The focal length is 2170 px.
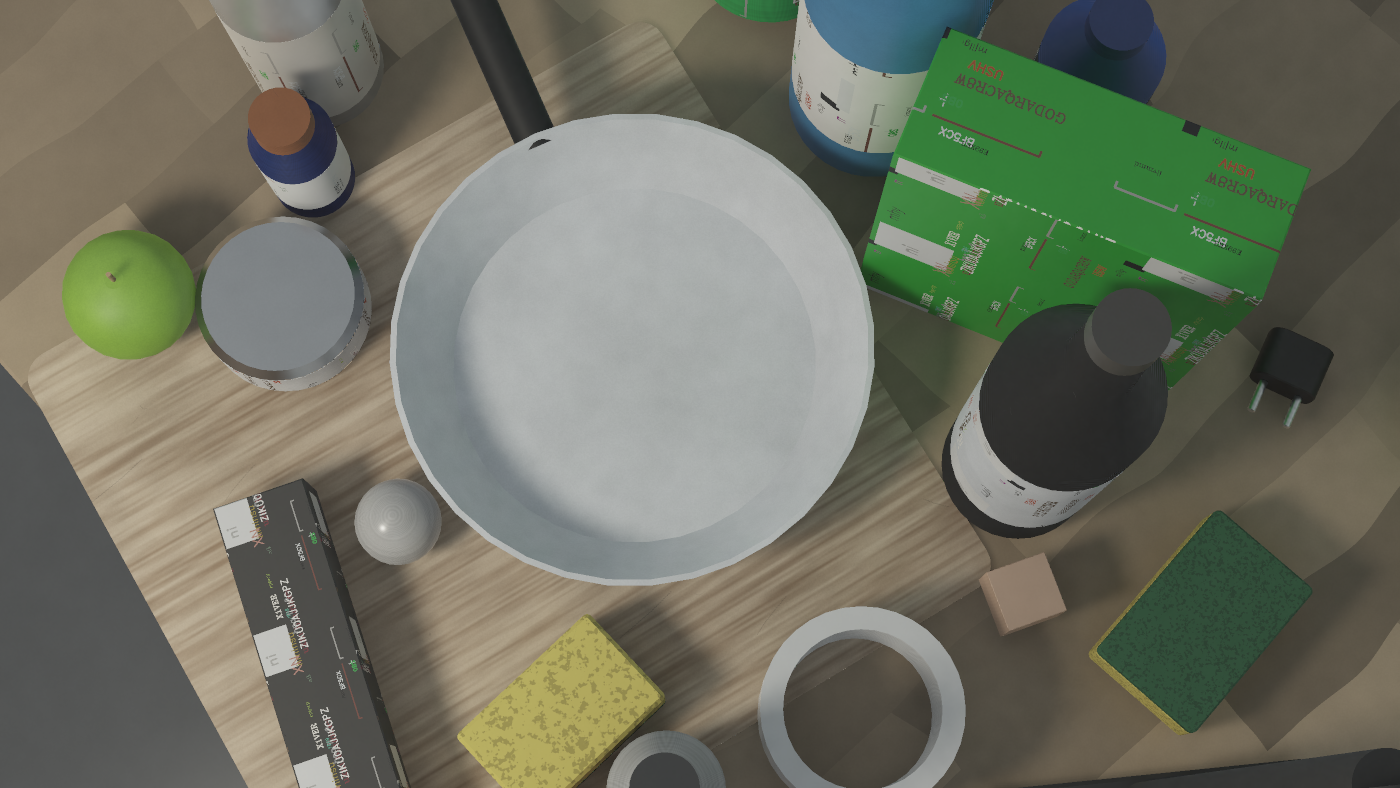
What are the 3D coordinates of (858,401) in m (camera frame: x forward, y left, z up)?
(1.069, -0.078, -0.004)

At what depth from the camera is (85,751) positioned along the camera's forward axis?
73.63 inches

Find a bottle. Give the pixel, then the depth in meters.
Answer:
[299,153], 1.053 meters

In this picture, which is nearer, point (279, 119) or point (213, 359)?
point (279, 119)

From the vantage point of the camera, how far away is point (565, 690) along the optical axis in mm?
1047

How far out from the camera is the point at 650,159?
1.115 meters

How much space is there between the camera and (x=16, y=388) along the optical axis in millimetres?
1935

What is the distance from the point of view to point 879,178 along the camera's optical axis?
113.8cm

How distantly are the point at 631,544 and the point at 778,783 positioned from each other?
139 millimetres

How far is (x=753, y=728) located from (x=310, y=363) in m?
0.286

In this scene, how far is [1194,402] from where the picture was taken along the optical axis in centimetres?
111.3

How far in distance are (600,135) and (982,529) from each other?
0.913 feet

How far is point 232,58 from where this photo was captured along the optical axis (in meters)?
1.151

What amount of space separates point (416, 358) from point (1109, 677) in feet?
1.252

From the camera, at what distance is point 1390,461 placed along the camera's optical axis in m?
1.107

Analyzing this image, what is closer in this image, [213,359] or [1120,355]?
[1120,355]

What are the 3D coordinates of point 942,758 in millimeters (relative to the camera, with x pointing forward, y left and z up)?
(1028, -115, -173)

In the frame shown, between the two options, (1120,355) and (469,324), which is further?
(469,324)
